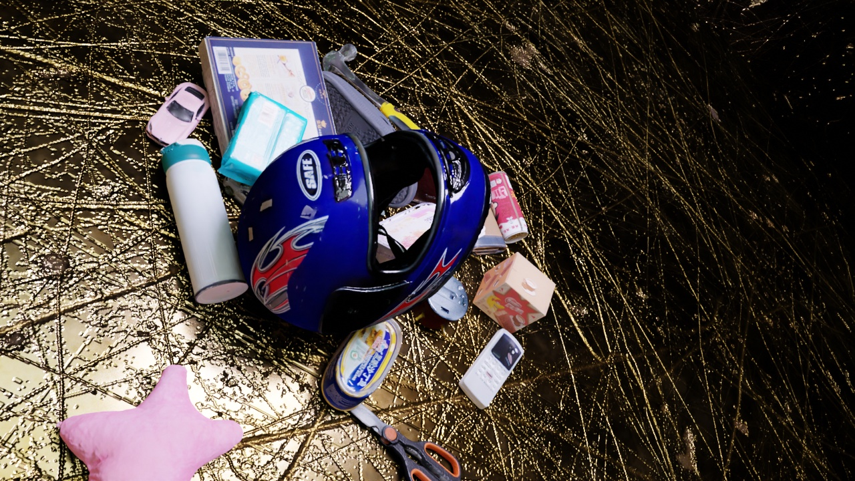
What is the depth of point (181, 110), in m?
0.87
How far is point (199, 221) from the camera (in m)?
0.78
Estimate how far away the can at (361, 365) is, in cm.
85.4
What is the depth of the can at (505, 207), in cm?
118.6
